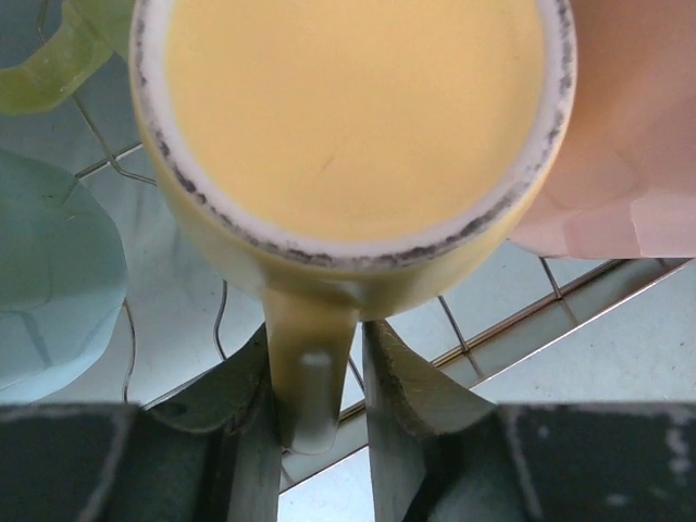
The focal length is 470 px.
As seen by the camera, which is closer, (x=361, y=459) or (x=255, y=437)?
(x=255, y=437)

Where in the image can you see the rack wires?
(567, 299)

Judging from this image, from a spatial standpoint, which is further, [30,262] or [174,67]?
[30,262]

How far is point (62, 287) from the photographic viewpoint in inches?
4.65

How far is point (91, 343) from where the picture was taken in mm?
139

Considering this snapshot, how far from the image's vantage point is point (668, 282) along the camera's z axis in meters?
0.221

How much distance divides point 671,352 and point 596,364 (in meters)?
0.037

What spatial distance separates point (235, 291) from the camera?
205 mm

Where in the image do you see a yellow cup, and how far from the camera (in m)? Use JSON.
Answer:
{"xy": [349, 120], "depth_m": 0.071}

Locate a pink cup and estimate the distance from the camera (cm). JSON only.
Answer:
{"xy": [675, 131], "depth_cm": 6.6}

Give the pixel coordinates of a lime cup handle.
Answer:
(32, 89)

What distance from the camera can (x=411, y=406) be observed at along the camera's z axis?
0.240ft

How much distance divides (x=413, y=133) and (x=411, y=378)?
0.046 m

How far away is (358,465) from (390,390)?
147mm

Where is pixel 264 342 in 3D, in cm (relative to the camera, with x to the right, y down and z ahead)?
(-2.0, 1.9, 11.1)

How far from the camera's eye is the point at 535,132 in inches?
2.79

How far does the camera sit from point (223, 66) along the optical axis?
7.0 cm

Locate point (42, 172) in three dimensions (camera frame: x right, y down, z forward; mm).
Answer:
(-89, -26, 133)

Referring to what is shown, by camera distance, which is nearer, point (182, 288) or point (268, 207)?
point (268, 207)

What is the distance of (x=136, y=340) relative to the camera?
204 mm
